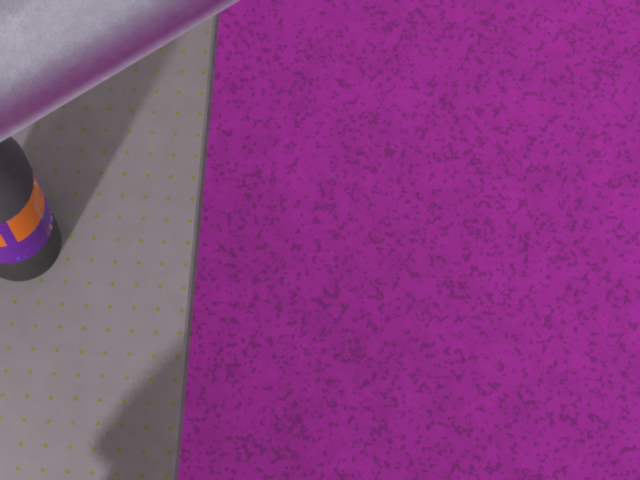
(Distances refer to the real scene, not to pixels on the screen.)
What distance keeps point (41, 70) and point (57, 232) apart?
0.726 m

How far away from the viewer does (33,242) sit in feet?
3.497

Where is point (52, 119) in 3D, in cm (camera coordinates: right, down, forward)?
(-20.3, -9.1, 116.3)

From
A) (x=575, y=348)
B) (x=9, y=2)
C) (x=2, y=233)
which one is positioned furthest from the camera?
(x=575, y=348)

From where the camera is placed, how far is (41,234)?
1.070 meters

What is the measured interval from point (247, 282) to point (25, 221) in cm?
94.1

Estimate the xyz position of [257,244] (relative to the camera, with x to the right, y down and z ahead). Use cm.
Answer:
(-8.1, 0.6, 198.2)

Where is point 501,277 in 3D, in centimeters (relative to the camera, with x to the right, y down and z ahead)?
(23.2, 4.8, 196.5)

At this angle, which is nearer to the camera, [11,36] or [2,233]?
[11,36]

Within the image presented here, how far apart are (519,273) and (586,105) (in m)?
0.256

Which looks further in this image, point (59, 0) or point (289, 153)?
point (289, 153)

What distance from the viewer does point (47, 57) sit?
0.395 m

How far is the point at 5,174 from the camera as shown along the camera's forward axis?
0.978 m

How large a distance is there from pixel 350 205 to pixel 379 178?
0.177ft

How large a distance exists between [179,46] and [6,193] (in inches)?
9.81

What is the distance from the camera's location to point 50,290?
3.663 feet

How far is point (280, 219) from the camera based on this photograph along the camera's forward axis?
199.3 cm

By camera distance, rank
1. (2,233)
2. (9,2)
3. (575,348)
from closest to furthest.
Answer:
(9,2), (2,233), (575,348)

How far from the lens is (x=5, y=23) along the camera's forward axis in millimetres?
388

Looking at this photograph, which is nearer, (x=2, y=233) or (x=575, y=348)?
(x=2, y=233)

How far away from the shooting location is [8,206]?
3.266 ft

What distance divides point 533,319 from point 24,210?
1.045 meters

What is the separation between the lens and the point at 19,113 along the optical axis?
0.402 m
